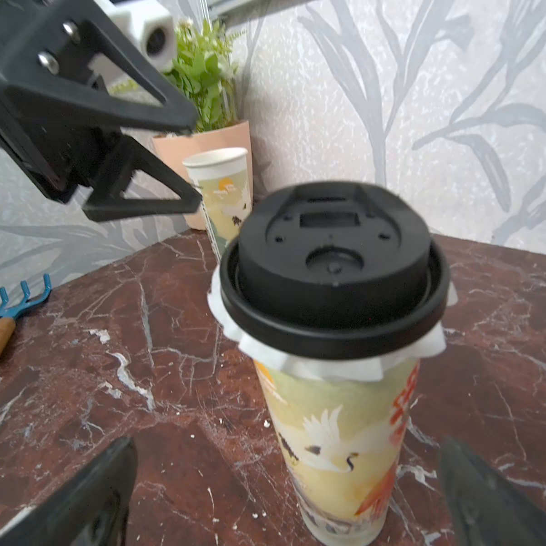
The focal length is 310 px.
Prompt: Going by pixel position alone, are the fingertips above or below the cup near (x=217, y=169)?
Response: below

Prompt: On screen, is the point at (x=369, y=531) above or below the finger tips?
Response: below

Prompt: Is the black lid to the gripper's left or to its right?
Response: right

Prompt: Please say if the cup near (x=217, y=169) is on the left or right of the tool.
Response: left

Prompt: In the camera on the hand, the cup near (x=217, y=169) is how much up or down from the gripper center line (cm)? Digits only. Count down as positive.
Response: -2.7

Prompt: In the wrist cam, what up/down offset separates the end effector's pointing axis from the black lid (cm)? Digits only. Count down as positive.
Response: -4.4

